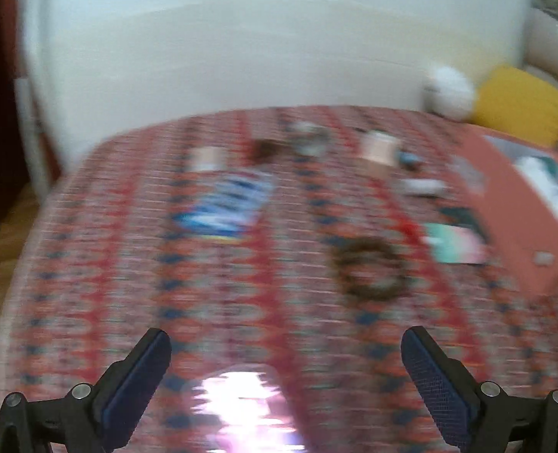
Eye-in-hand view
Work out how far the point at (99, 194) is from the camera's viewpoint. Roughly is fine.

Approximately 36 centimeters.

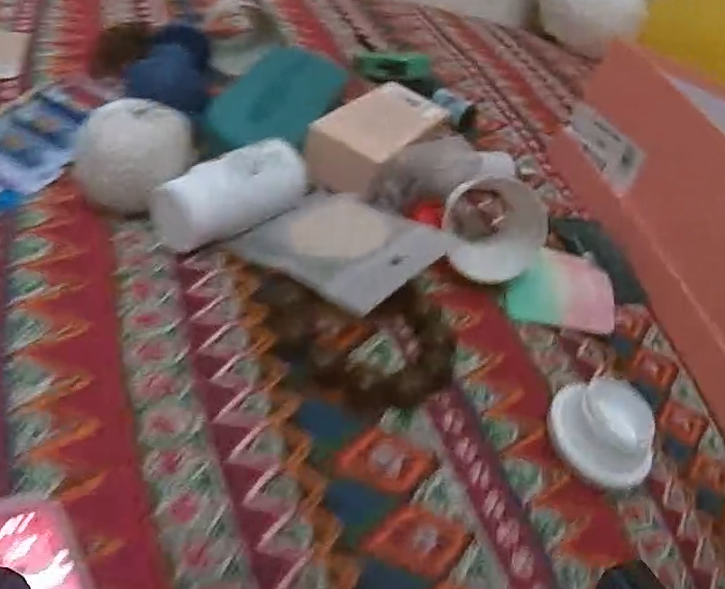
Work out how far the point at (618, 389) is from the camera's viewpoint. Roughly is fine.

Approximately 26 centimeters.

